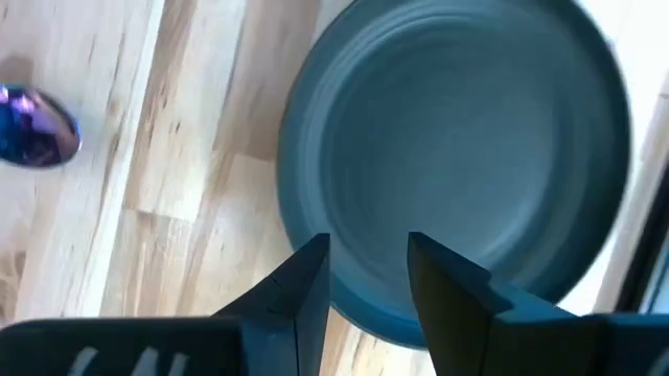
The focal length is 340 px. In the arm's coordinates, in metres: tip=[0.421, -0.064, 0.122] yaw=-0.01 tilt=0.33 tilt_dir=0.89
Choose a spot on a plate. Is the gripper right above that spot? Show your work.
Plate: at (454, 140)
Spot straight below the gripper: (318, 197)
Offset right in the picture ≈ 0.102 m
Offset up in the picture ≈ 0.040 m
Picture right, in the arm's axes = (cos(yaw), sin(yaw)) = (cos(-0.01), sin(-0.01)) = (1.000, -0.010)
Picture up, in the arm's axes = (-sin(yaw), cos(yaw)) = (0.010, 1.000)
Move = offset right * picture right + offset up * picture up = 0.102 * (1.000, -0.010) + 0.040 * (0.010, 1.000) = (0.102, 0.039) m
New position = tip + move = (0.421, -0.064) + (0.102, 0.039) = (0.523, -0.025) m
Distance to move = sqrt(0.102^2 + 0.039^2) = 0.109 m
Lined up (within 0.02 m)? 0.109 >= 0.02, so no
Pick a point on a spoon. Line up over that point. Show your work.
Spoon: at (40, 139)
Spot straight below the gripper: (318, 197)
Offset right in the picture ≈ -0.150 m
Offset up in the picture ≈ 0.037 m
Picture right, in the arm's axes = (cos(yaw), sin(yaw)) = (cos(-0.01), sin(-0.01)) = (1.000, -0.010)
Picture up, in the arm's axes = (-sin(yaw), cos(yaw)) = (0.010, 1.000)
Move = offset right * picture right + offset up * picture up = -0.150 * (1.000, -0.010) + 0.037 * (0.010, 1.000) = (-0.150, 0.038) m
New position = tip + move = (0.421, -0.064) + (-0.150, 0.038) = (0.271, -0.026) m
Distance to move = sqrt((-0.150)^2 + 0.038^2) = 0.155 m
Lined up before moving (within 0.02 m)? 0.155 >= 0.02, so no
